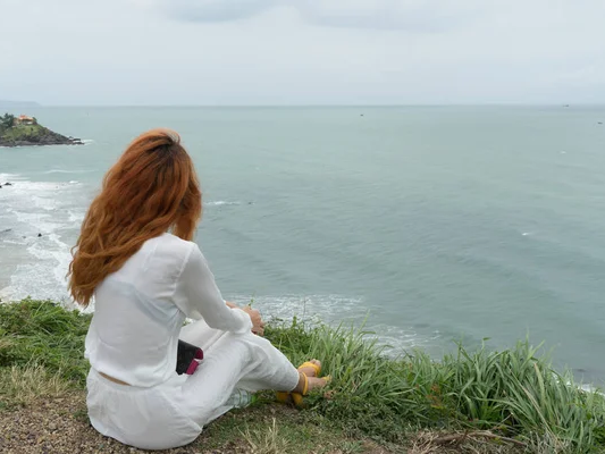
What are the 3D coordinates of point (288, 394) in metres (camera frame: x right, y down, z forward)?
(-0.09, 1.12, 4.11)

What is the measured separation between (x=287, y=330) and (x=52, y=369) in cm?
277

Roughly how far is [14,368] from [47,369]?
0.30 meters

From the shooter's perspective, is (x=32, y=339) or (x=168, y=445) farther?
(x=32, y=339)

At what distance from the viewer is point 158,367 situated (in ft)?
9.97

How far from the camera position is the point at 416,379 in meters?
4.62

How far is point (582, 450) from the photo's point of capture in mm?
3850

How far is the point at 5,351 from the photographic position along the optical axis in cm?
499

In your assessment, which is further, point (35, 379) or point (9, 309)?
point (9, 309)

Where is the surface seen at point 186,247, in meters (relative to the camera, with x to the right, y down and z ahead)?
(-0.55, 0.10, 2.88)

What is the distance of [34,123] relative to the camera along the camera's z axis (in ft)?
245

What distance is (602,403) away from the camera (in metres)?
4.80

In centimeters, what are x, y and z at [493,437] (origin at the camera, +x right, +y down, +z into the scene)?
(122, 135, 396)

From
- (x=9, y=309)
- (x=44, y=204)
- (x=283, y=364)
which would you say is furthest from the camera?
(x=44, y=204)

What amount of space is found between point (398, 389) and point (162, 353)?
212 cm

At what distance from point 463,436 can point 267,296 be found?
1539 centimetres

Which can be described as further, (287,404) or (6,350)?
(6,350)

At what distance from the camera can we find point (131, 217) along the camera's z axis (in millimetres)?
2958

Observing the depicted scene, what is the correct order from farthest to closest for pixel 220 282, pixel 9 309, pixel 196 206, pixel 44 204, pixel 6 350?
pixel 44 204 > pixel 220 282 > pixel 9 309 > pixel 6 350 > pixel 196 206

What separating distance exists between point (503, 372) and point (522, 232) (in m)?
25.0

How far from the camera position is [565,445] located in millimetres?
3732

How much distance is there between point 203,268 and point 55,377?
2123mm

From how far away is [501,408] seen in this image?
4418 mm
